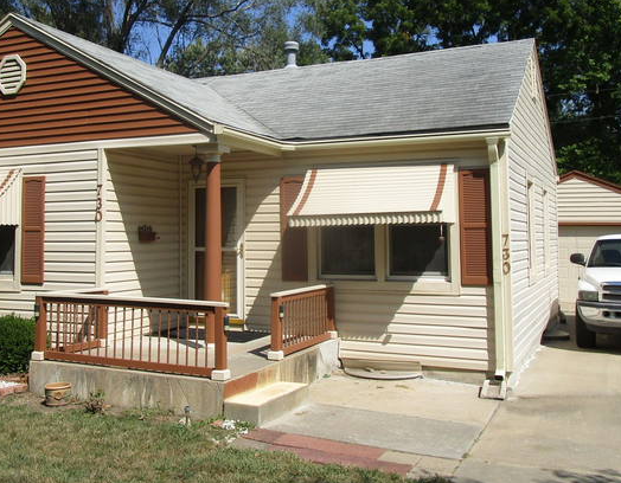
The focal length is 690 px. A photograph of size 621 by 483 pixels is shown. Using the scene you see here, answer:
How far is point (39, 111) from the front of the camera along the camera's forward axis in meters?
9.67

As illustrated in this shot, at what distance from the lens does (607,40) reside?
28840 millimetres

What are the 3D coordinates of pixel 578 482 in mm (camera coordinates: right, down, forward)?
(2093, 1884, 5699)

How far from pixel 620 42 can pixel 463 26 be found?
20.4 feet

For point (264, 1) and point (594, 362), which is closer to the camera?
point (594, 362)

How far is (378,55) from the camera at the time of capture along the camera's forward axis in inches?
1196

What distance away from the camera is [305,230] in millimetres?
10023

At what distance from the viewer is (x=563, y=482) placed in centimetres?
569

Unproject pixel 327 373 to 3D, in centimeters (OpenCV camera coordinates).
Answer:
(22, 180, 958)

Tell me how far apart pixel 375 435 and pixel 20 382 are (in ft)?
14.9

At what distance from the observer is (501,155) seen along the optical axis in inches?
355

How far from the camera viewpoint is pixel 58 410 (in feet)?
24.8

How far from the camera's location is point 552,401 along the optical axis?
8495mm

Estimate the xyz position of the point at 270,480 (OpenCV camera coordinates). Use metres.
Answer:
(-0.32, 1.85, 5.45)

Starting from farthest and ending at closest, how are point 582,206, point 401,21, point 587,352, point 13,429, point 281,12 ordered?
point 401,21
point 281,12
point 582,206
point 587,352
point 13,429

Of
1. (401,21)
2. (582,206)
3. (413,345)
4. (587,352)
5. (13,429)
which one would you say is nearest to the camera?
(13,429)

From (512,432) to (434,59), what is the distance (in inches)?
281

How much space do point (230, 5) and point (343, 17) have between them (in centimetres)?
745

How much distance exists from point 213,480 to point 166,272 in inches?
208

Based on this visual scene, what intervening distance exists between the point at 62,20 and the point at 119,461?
74.6 feet

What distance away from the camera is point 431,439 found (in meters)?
6.81

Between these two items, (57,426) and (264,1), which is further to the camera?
(264,1)

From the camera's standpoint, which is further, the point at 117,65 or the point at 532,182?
the point at 532,182
